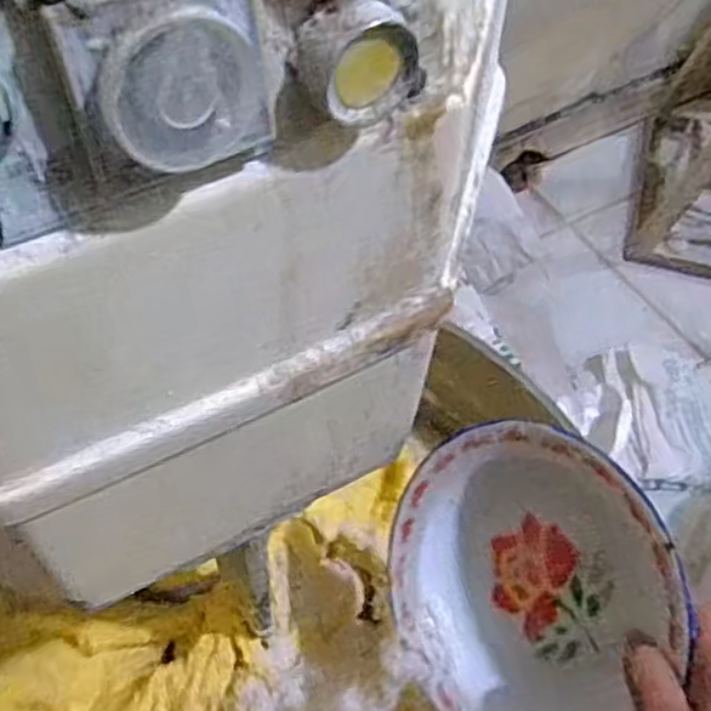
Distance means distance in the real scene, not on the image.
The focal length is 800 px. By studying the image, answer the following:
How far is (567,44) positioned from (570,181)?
30.0 centimetres

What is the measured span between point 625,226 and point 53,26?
1.867 meters

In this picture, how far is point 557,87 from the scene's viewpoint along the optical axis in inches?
73.68

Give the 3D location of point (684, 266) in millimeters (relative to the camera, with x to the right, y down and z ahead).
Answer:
(694, -189, 1795)

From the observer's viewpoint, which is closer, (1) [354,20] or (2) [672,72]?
(1) [354,20]

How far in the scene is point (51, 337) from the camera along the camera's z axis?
215mm

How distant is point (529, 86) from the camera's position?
6.028 ft

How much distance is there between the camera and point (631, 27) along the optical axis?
1.870m

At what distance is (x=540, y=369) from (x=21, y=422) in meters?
1.458

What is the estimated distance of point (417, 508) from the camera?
1.690 ft

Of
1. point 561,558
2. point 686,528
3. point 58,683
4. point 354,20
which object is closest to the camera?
point 354,20

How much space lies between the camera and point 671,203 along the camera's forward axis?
1.802 metres

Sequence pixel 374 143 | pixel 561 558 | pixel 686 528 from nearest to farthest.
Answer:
1. pixel 374 143
2. pixel 561 558
3. pixel 686 528

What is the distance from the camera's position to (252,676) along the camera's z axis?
60.2cm

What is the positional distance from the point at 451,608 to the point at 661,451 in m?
1.079

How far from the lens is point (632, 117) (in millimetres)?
2011

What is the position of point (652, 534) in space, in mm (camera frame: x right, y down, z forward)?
(141, 87, 401)

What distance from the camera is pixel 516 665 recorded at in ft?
1.613

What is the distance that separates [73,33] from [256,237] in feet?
0.271

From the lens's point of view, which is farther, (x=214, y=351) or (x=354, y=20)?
(x=214, y=351)

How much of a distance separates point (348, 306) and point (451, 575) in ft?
0.935

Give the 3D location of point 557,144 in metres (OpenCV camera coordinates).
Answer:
(0.464, -0.492, 1.937)

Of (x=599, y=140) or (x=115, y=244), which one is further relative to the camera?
(x=599, y=140)
